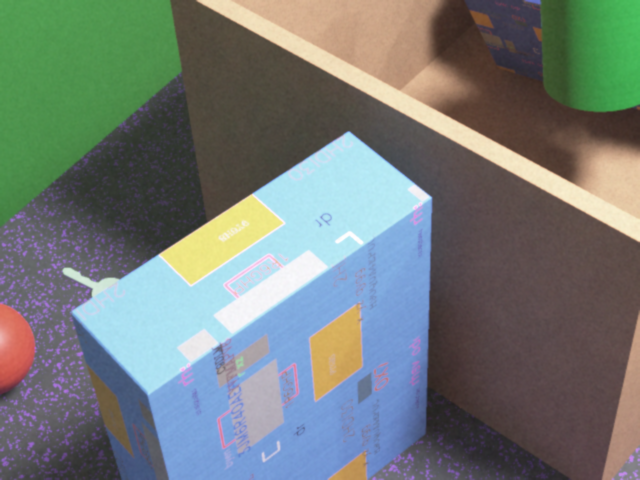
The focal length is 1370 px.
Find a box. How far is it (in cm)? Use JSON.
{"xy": [274, 332], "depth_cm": 61.7}
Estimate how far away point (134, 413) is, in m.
0.615
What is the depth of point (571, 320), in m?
0.679
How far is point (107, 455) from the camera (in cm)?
80.3
